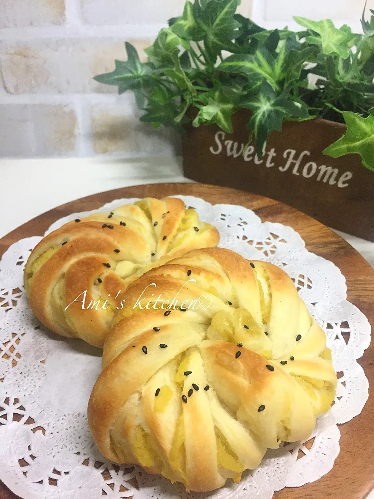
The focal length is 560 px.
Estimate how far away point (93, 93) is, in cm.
43.4
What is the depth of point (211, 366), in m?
0.251
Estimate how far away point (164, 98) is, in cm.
39.9
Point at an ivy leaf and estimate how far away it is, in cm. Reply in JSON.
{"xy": [268, 113], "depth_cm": 35.2}
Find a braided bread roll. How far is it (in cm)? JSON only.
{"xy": [210, 369], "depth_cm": 25.1}
